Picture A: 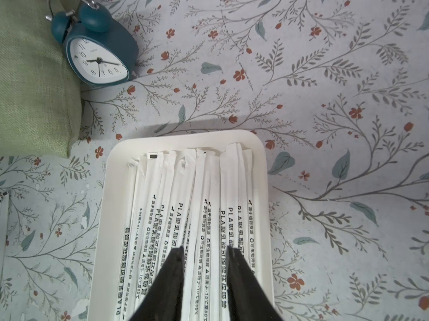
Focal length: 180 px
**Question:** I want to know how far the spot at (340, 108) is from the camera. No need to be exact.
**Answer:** About 9 inches from the camera.

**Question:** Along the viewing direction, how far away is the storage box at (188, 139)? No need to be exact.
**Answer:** Roughly 8 inches from the viewpoint.

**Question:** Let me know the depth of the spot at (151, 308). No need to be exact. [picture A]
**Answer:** Depth: 2 inches.

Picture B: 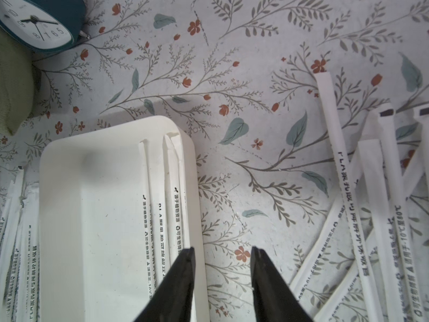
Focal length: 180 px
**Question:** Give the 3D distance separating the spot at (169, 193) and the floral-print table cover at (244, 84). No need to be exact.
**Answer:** Roughly 5 inches.

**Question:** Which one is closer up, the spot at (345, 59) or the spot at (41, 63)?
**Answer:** It looks like the spot at (345, 59) is nearer.

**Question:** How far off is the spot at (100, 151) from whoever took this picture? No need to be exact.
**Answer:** The spot at (100, 151) sits about 9 inches away.

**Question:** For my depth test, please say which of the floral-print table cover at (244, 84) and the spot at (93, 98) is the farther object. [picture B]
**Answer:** It's the spot at (93, 98).

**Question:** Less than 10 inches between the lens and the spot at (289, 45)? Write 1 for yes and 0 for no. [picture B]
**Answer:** 1

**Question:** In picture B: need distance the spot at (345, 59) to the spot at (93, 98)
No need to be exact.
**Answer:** Somewhere around 12 inches.

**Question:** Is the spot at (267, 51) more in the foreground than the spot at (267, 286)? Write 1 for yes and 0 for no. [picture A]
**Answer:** 0

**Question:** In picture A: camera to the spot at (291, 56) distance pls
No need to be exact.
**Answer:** The camera is 10 inches from the spot at (291, 56).

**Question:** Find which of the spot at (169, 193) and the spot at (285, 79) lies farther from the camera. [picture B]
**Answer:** That would be the spot at (169, 193).

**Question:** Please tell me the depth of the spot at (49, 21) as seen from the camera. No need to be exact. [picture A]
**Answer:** 9 inches from the camera.

